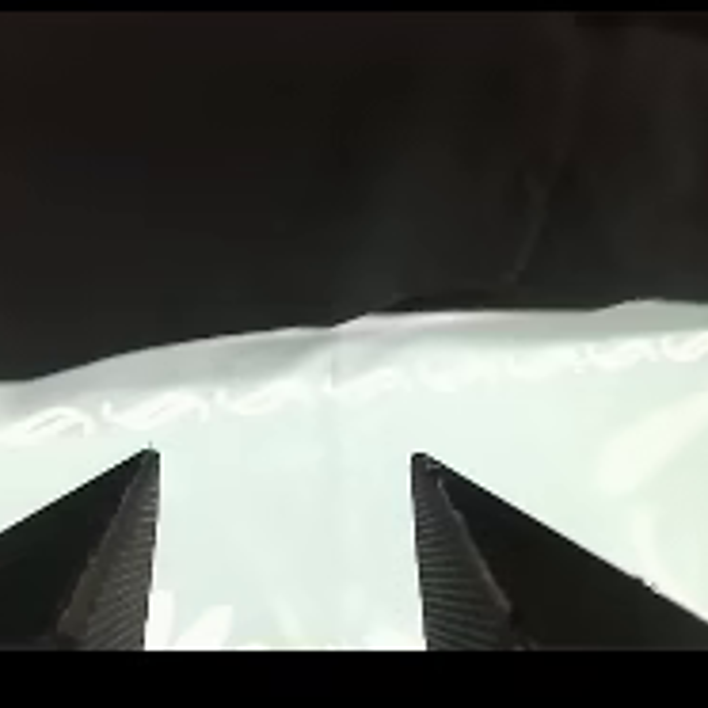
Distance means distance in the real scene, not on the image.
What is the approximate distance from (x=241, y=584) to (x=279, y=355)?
0.247ft

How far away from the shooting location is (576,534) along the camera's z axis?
0.351 m

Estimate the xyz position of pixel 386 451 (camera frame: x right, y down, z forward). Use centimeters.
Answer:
(1.1, 3.3, 30.8)

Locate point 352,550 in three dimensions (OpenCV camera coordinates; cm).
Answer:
(-0.1, 6.6, 30.9)

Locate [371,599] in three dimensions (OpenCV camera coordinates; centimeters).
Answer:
(0.6, 8.5, 31.6)

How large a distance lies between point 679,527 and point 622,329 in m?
0.090

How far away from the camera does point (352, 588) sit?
0.312m

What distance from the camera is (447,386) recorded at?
0.313m

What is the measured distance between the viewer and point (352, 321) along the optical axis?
29.2cm

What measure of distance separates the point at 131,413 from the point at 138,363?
0.59 inches

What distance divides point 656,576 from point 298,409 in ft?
0.578

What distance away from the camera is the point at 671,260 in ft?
1.058

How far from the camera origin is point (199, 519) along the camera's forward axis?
283mm

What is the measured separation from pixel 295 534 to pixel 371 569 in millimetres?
33

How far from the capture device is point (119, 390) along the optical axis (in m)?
0.265

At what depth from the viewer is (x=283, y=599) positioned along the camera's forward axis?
30.1cm

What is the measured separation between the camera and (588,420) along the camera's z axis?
1.124 feet
